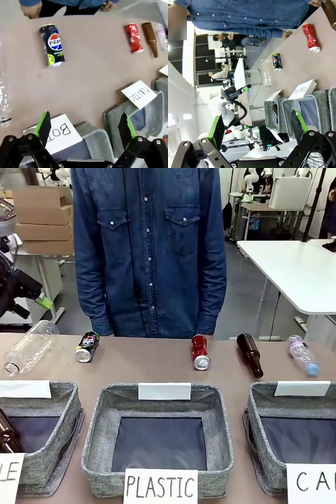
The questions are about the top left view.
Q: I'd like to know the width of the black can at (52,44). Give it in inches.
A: 1.8 in
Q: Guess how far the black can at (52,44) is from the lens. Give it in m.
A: 0.311 m
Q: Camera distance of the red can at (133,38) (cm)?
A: 47.1 cm
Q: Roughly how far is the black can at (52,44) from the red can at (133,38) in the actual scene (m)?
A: 0.357 m
